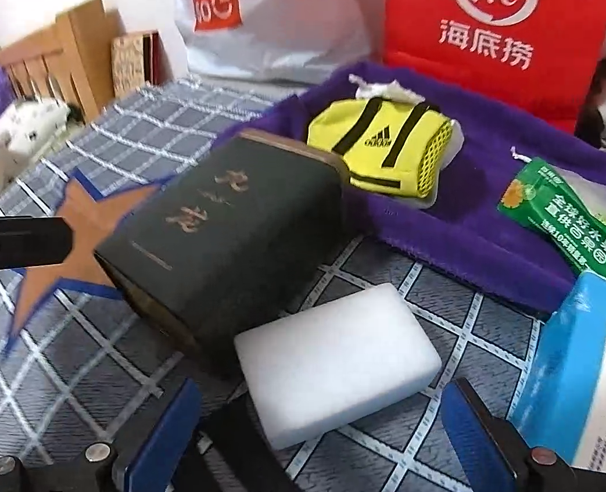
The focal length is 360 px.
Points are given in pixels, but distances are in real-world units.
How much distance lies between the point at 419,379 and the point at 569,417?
0.066m

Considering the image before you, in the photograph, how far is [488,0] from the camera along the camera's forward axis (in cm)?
24.7

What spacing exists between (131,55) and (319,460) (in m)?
0.869

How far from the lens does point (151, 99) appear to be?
39.6cm

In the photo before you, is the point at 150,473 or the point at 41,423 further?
the point at 41,423

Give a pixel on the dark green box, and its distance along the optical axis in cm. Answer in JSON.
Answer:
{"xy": [227, 233], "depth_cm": 15.3}

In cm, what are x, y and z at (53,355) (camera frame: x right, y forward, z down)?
(-16.0, 17.9, 6.4)

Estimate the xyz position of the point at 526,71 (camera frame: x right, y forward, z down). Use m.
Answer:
(0.213, 0.270, -0.179)

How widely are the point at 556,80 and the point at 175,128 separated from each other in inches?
15.23

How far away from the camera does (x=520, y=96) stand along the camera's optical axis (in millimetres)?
290

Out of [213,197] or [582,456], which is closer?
[582,456]

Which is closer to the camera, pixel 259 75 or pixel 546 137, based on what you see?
pixel 546 137

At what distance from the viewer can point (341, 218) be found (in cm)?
20.5

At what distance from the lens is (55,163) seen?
0.322m

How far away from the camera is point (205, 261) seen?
14.3 centimetres

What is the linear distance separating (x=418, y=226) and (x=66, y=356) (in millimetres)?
226

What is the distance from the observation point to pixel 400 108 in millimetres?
242

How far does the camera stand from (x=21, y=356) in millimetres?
178
